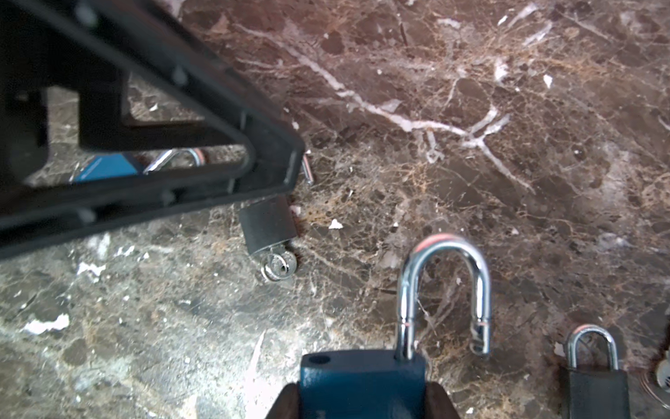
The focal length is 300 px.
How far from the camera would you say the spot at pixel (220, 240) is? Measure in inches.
Approximately 8.0 in
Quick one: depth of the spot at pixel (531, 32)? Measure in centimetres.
Approximately 19.8 cm
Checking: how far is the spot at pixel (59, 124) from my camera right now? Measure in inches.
Approximately 9.4 in
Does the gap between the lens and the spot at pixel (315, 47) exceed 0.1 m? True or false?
True
